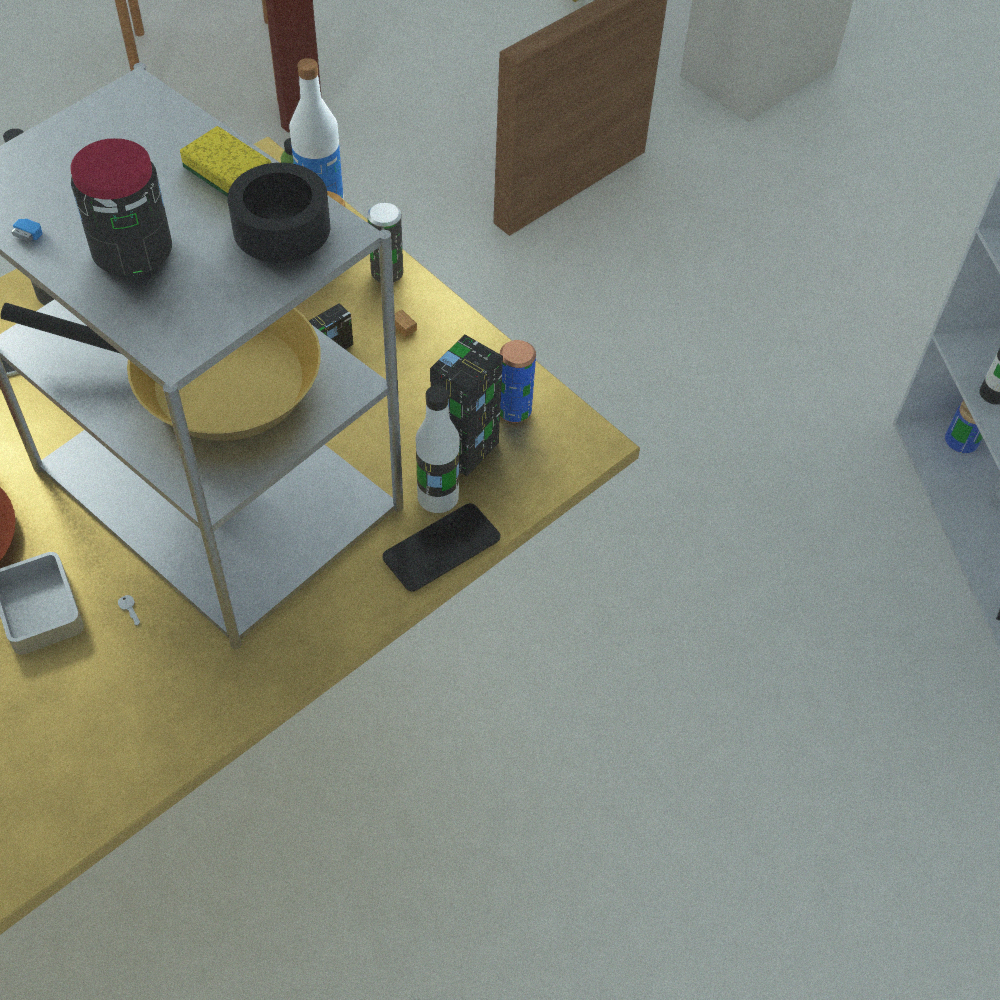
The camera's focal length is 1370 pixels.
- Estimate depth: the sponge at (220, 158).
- Approx. 1.57 meters.
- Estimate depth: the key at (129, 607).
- Approx. 1.86 meters.
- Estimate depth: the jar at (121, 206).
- Approx. 1.41 meters.
